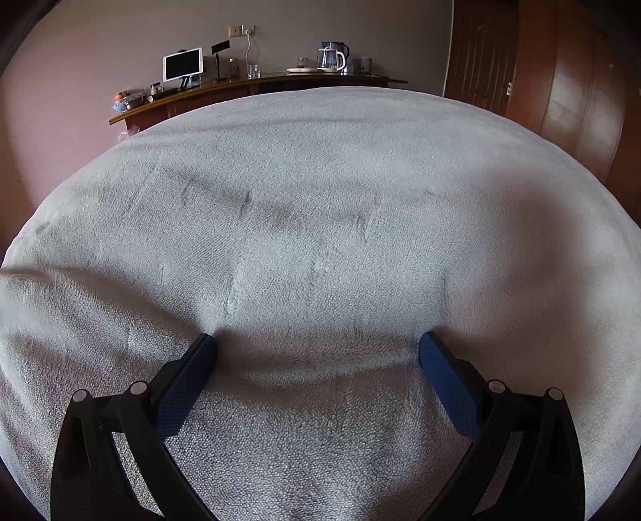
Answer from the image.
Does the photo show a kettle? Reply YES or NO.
YES
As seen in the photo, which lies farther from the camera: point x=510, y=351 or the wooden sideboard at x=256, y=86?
The wooden sideboard at x=256, y=86
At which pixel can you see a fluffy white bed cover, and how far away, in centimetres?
x=320, y=224, 14 centimeters
